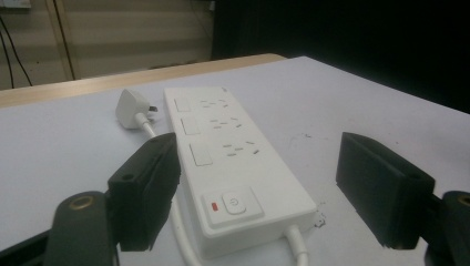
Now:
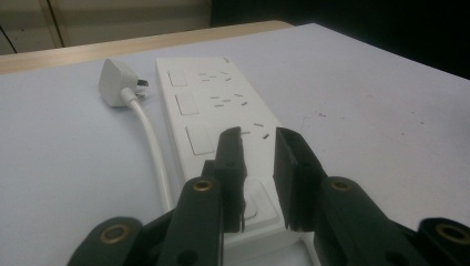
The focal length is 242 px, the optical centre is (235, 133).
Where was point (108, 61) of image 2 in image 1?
[125, 90]
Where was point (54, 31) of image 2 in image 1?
[67, 63]
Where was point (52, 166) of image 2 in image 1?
[79, 176]
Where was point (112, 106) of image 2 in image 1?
[127, 128]
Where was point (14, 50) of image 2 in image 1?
[29, 80]
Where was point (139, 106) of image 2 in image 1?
[150, 128]
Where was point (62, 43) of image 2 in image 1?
[73, 74]
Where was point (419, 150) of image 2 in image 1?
hidden
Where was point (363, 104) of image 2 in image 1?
[345, 127]
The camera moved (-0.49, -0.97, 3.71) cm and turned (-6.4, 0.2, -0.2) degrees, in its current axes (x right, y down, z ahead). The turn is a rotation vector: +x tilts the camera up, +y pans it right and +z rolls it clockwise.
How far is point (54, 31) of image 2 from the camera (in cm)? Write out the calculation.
Match in image 1: (67, 63)
Lens distortion: small
Without the rotation = (67, 63) rotated by (6.4, -0.2, 0.2) degrees = (59, 32)
Parallax in x = 59 - 54 = 5 px, too small to triangulate
Depth ≈ 116.3 cm
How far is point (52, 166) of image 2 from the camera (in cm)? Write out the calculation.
Match in image 1: (79, 176)
Lens distortion: small
Without the rotation = (79, 176) rotated by (6.4, -0.2, 0.2) degrees = (80, 148)
Parallax in x = 80 - 52 = 28 px
Pixels from centre = 80 - 235 = -155 px
Depth = (focal length × move right - pixels from centre × move ahead) / parallax = (242 × (-0.49) - (-155) × 3.71) / 28 = (-118.58 - (-575.05)) / 28 = 456.47 / 28 = 16.3 cm
